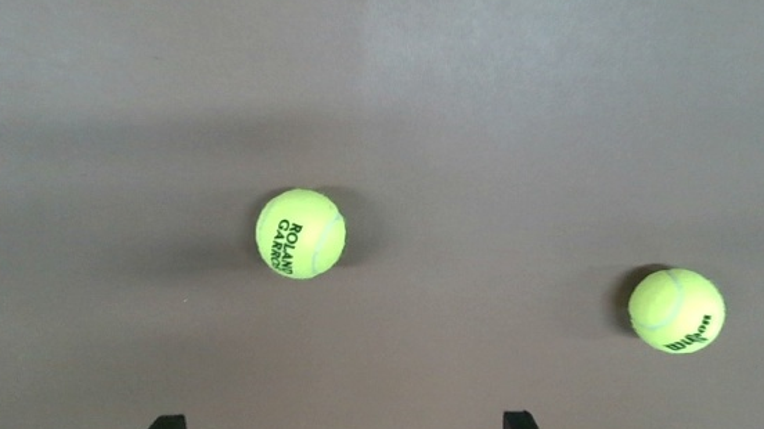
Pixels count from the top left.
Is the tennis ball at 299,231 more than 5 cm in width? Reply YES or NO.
YES
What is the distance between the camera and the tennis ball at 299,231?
I'd say 38.5 cm.
